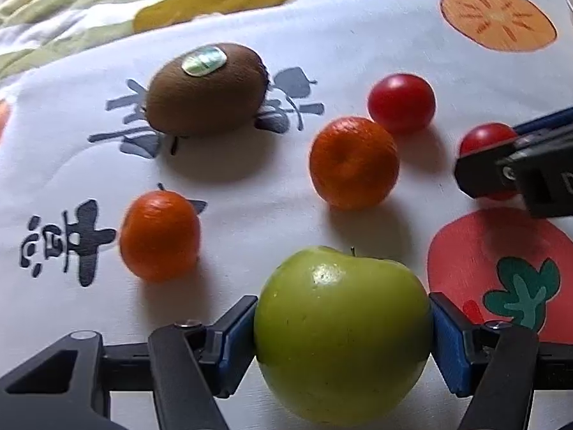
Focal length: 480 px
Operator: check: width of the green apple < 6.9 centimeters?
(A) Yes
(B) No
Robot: A
